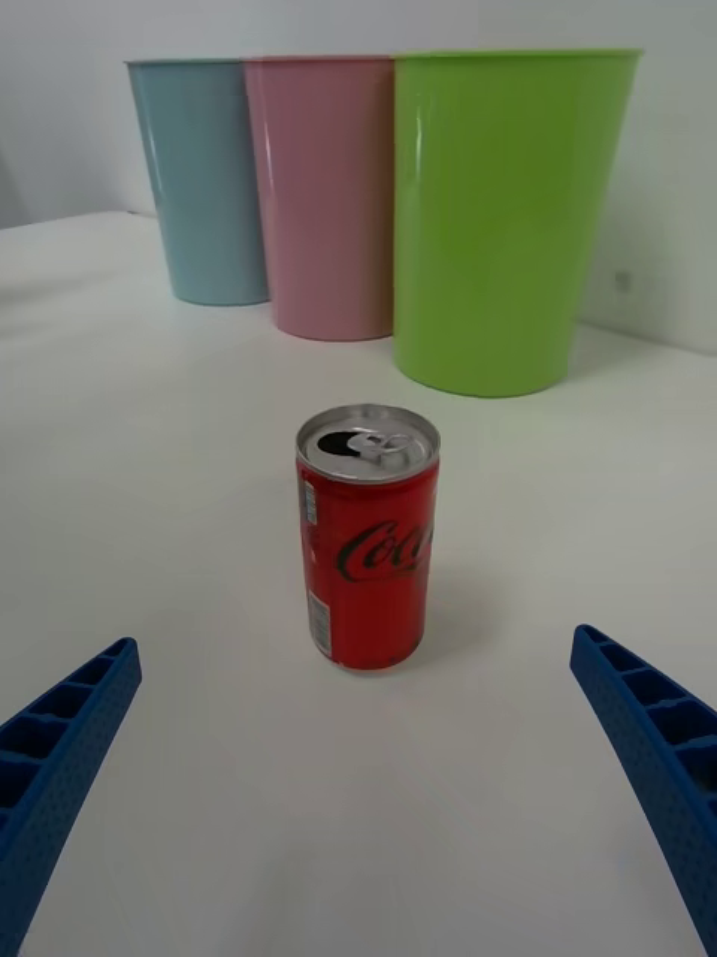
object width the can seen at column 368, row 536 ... 5.0cm.
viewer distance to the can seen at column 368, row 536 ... 20.6cm.
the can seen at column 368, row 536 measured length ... 11.1cm.
